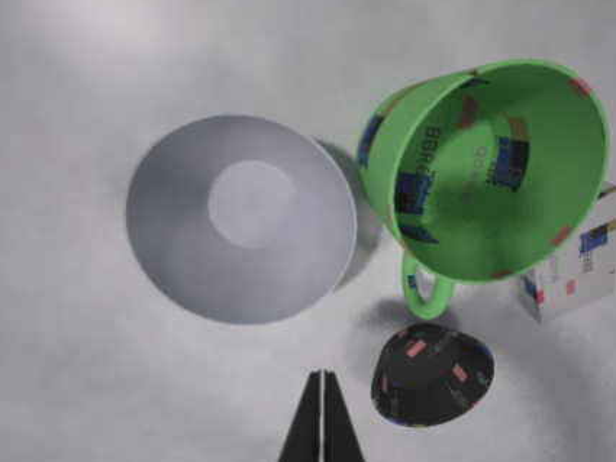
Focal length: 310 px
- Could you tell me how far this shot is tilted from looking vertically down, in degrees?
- 21°
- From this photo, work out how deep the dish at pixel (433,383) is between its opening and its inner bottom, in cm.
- 2.6 cm
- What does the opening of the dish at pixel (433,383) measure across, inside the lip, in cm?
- 9.6 cm
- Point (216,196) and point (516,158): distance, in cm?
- 18.7 cm
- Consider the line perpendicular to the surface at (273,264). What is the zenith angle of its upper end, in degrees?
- 56°
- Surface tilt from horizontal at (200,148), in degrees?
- 59°
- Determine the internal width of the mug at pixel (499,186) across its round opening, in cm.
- 9.4 cm
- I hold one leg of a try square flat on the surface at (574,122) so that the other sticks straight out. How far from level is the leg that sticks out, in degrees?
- 1°
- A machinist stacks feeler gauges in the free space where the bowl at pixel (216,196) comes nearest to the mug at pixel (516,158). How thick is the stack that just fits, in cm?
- 1.1 cm
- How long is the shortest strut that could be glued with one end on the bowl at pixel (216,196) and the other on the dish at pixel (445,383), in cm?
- 9.0 cm
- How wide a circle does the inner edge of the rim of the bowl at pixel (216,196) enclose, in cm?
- 11.5 cm
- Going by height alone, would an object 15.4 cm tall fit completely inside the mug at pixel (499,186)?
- no
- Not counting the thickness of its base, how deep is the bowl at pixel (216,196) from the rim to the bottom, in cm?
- 4.9 cm
